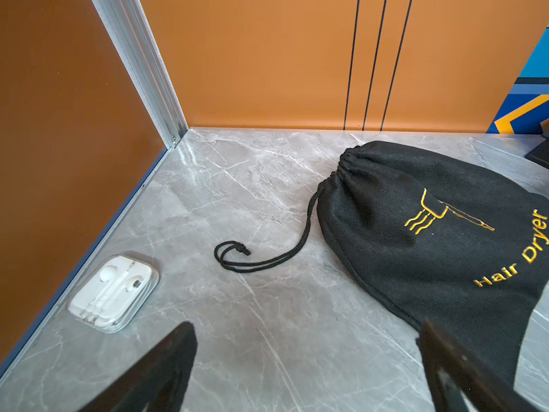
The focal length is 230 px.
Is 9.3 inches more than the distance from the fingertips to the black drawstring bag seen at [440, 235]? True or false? true
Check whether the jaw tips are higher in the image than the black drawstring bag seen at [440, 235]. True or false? false
